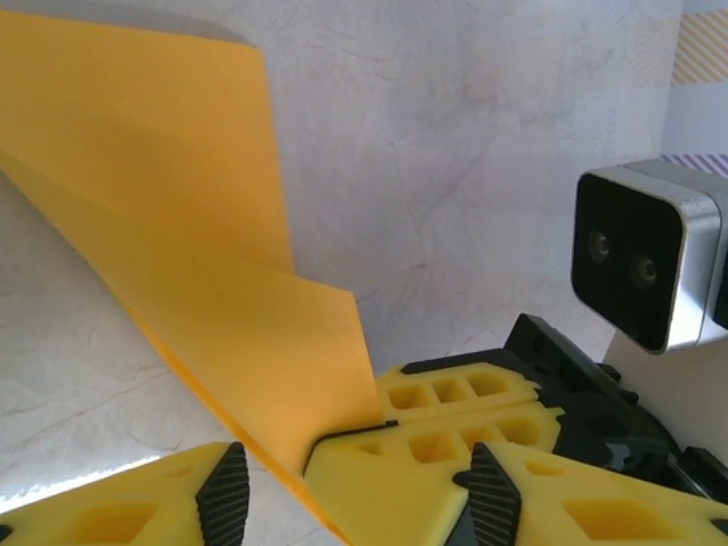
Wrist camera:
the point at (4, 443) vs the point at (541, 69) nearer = the point at (4, 443)
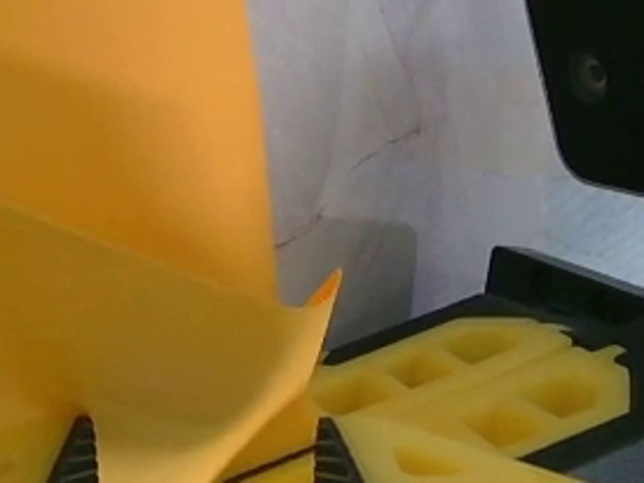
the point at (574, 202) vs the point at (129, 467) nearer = the point at (129, 467)
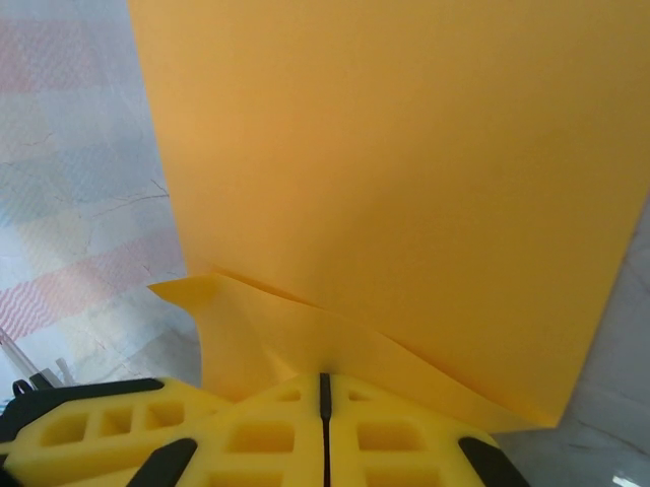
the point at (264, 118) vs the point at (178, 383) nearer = the point at (264, 118)
